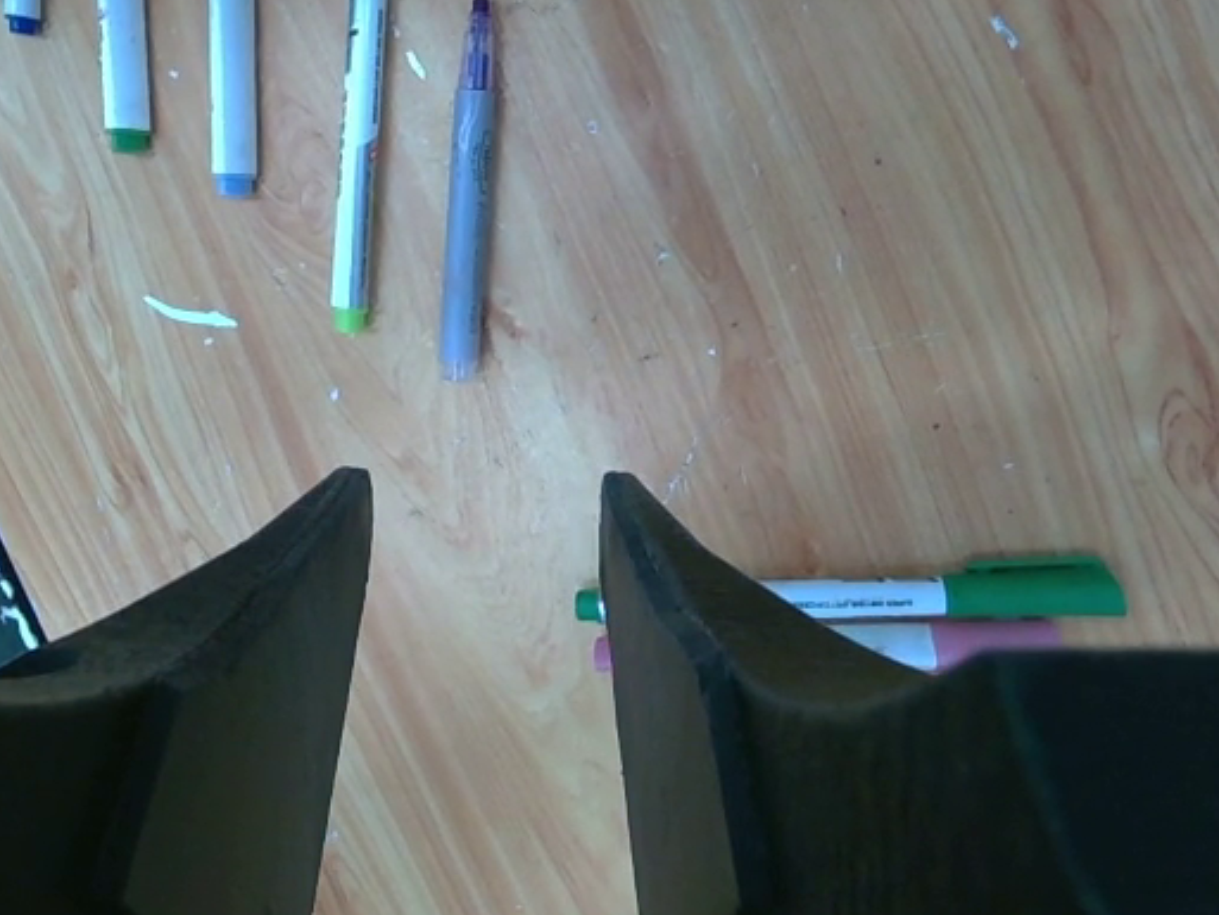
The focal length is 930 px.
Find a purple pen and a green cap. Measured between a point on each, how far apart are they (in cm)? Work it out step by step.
Purple pen: at (469, 215), depth ≈ 25.5 cm
Green cap: at (1039, 583), depth ≈ 23.4 cm
Difference across the image ≈ 17.6 cm
Depth difference = 25.5 − 23.4 = 2.1 cm
Total distance = √(difference across the image² + depth difference²) = √(17.6² + 2.1²) = 17.7 cm
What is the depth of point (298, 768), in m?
0.102
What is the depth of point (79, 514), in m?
0.318
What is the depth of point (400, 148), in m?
0.267
